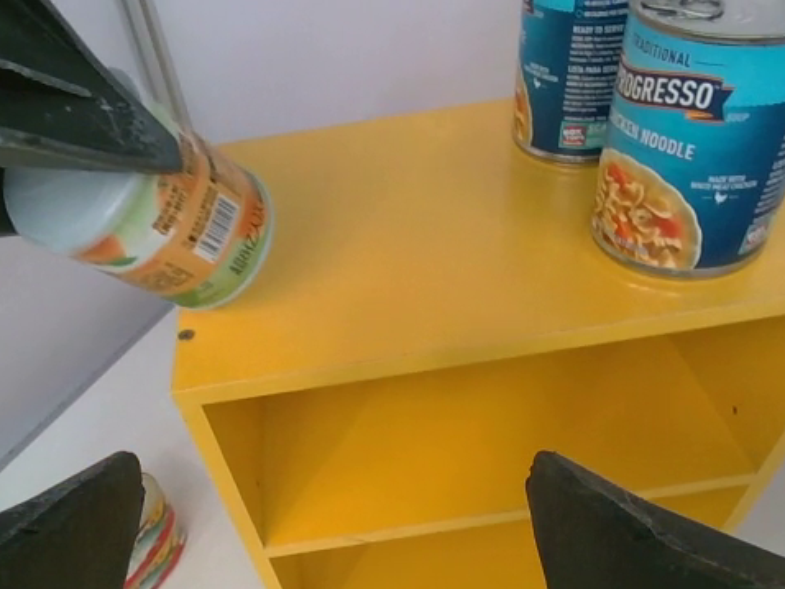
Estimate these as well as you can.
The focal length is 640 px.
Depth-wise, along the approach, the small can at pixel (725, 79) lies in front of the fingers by 16 centimeters.
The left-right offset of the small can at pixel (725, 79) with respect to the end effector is 15 centimeters to the right.
